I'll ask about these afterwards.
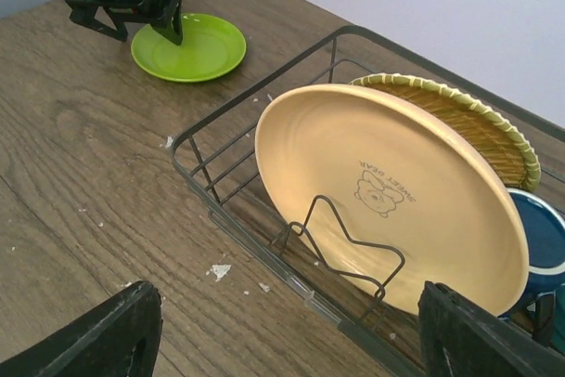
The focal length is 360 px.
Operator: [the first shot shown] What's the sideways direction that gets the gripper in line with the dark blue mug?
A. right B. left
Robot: A
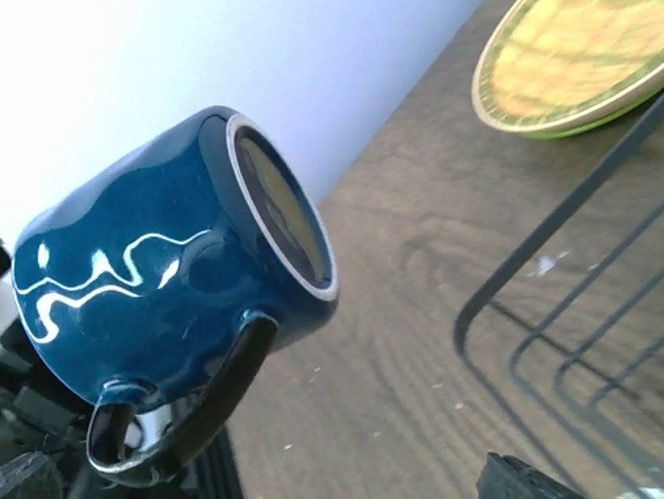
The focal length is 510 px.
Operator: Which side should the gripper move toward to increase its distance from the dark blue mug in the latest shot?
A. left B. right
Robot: B
